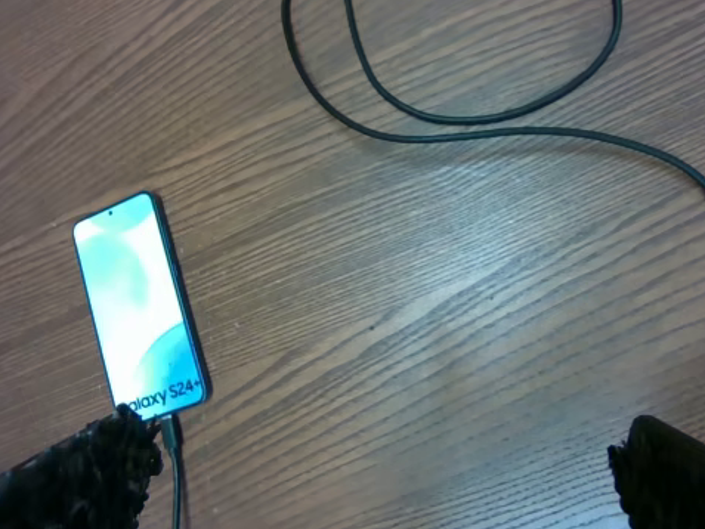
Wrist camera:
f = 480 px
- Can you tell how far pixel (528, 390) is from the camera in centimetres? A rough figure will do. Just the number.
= 28
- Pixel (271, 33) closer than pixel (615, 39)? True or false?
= False.
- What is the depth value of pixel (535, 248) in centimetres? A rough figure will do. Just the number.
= 28
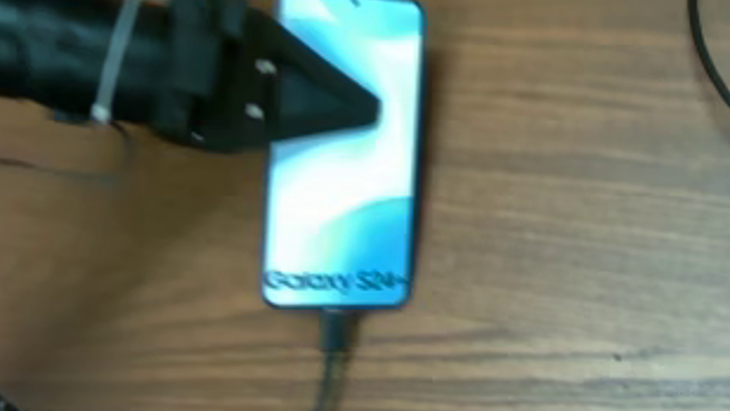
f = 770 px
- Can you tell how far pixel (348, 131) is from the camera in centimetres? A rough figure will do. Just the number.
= 39
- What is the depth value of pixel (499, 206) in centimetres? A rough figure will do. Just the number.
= 39
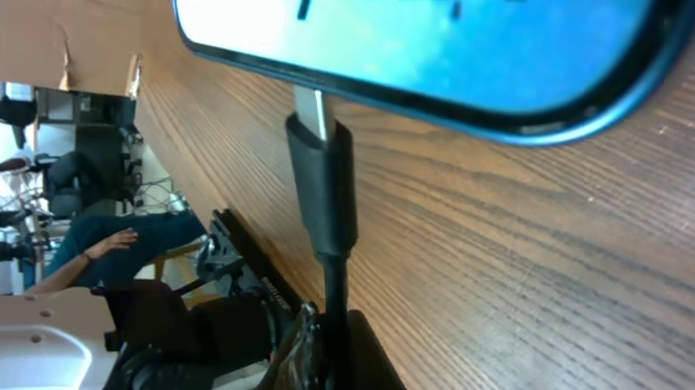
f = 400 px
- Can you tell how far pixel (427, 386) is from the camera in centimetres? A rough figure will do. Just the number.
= 28
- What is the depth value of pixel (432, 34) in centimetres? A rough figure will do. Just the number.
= 3
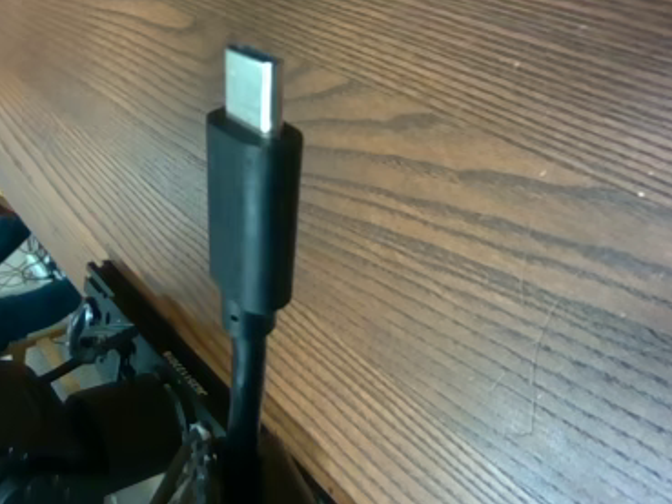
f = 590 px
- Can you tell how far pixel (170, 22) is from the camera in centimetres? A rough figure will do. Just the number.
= 37
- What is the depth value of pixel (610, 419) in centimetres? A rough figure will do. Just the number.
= 22
